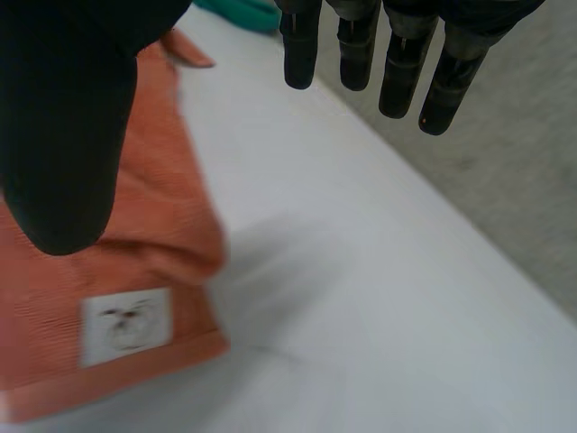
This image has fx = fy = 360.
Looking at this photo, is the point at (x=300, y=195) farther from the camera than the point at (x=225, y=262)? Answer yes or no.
Yes
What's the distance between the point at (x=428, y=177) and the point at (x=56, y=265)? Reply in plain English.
From the point at (x=428, y=177) to the point at (x=56, y=265) it is 613mm.
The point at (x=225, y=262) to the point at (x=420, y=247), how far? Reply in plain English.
Between the point at (x=225, y=262) and the point at (x=420, y=247), the distance is 294mm.
